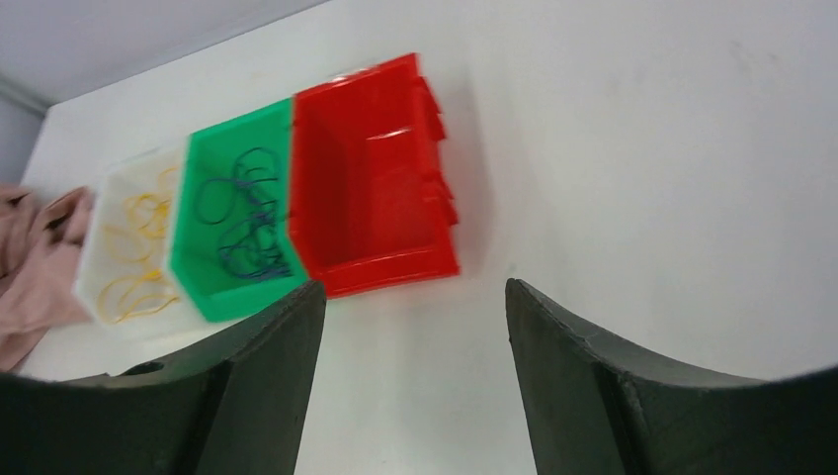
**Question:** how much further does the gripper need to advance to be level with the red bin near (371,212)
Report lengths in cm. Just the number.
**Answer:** 19.3

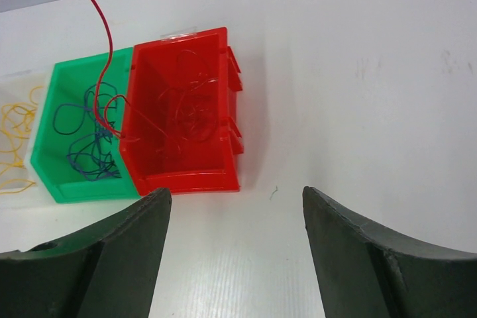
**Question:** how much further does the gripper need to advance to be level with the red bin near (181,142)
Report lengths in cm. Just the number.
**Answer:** 17.3

